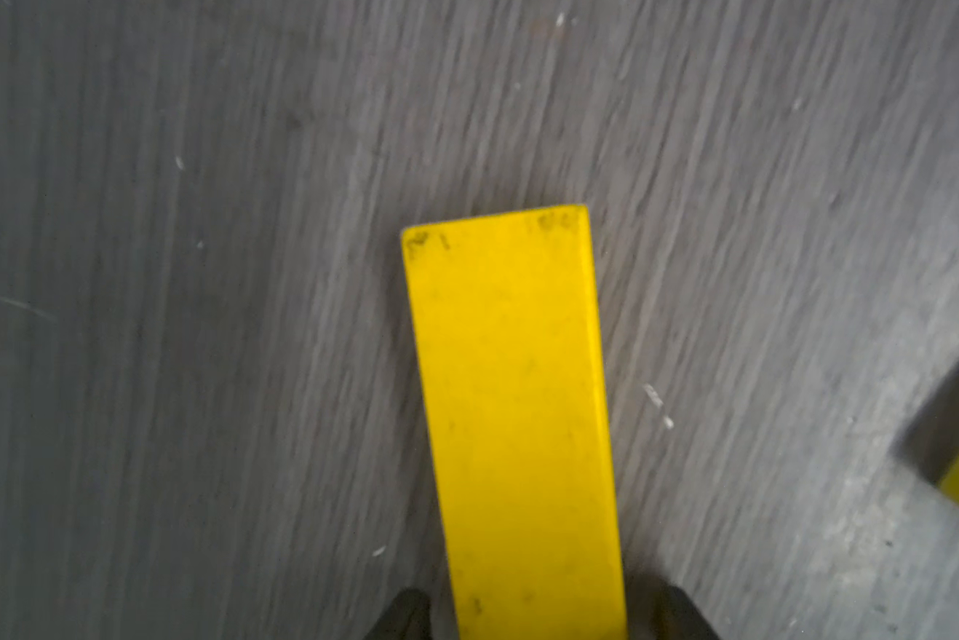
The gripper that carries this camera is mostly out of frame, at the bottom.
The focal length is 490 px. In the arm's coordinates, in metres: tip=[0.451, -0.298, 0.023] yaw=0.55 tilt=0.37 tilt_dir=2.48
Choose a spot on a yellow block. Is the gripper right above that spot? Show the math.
Yellow block: pixel (502, 287)
Spot straight below the gripper: (532, 618)
Gap right in the image ≈ -0.003 m
Gap up in the image ≈ 0.060 m
Image right, in the arm's axes = (cos(yaw), sin(yaw)) = (cos(0.55), sin(0.55)) = (0.853, 0.523)
Image up, in the arm's axes = (-sin(yaw), cos(yaw)) = (-0.523, 0.853)
Move = gap right × image right + gap up × image up = -0.003 × (0.853, 0.523) + 0.060 × (-0.523, 0.853) = (-0.034, 0.050) m
Target = tip + move = (0.451, -0.298) + (-0.034, 0.050) = (0.417, -0.248) m
Distance to move = √((-0.034)² + 0.050²) = 0.060 m
Lined up (within 0.02 m)? 0.060 ≥ 0.02, so no
